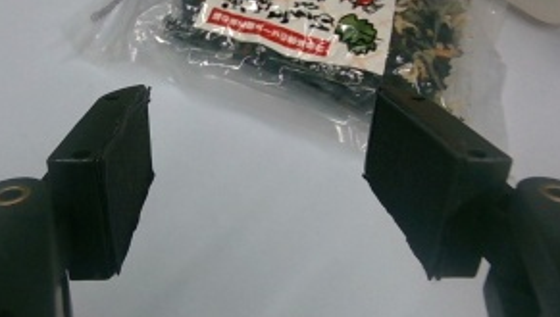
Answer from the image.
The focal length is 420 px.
- How far is the spot at (485, 12) from where the picture was taken (millimeters)? Answer in a sentence.
- It's 341 mm away.
- How far does the bag at (289, 22) lie from the point of view of this shot (millimeters)? Tell me briefly.
- Roughly 266 mm from the viewpoint.
- Give me the range from the camera to the spot at (395, 27). Answer in millimeters. Tell me briefly.
- 276 mm or so.
- how far between the bag at (289, 22) and the spot at (353, 150)
Answer in millimeters. Tell me briefly.
- Roughly 92 mm in a straight line.
- From the camera's point of view, which is nearer: the spot at (514, 264) or the spot at (37, 81)? Answer in a sentence.
- The spot at (514, 264) is in front.
- Would you say the spot at (353, 150) lies more than 110 mm from where the camera is?
- yes
- Determine the distance from the spot at (37, 81) to the spot at (485, 12). Answer in millimeters. Tell me briefly.
- ~332 mm
- Depth of the spot at (162, 2) from the viewer (millimeters)? Tell me briefly.
- Depth: 264 mm.
